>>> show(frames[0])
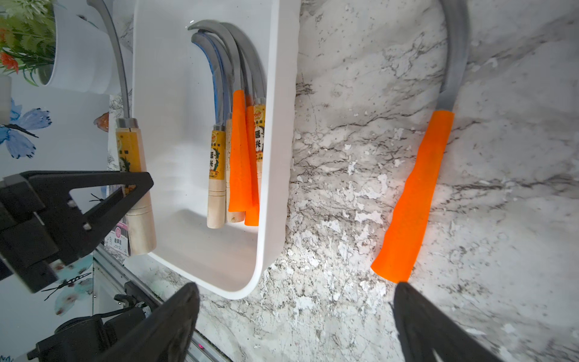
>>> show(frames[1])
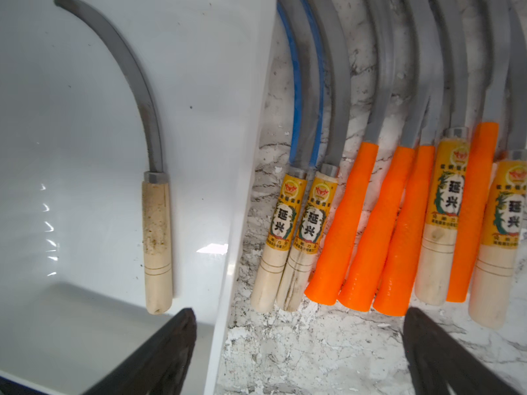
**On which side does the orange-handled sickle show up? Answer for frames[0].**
right

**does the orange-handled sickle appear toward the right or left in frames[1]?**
right

